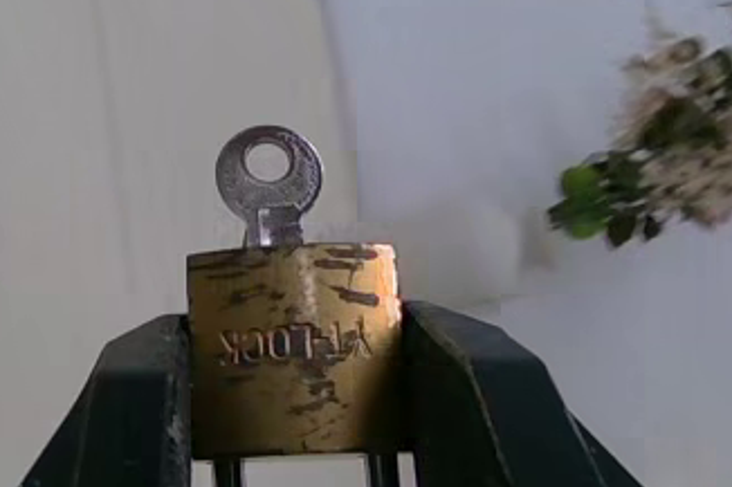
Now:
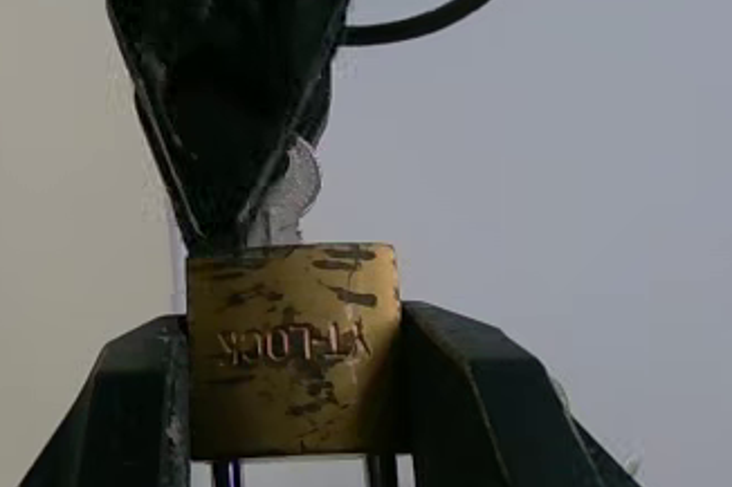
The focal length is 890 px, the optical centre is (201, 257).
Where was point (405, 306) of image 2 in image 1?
on the gripper
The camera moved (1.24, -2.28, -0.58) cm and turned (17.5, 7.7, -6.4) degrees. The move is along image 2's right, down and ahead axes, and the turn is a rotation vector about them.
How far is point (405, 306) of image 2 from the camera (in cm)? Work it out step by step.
Match in image 1: it moves with the camera, so can't triangulate
Depth ~ 9.8 cm
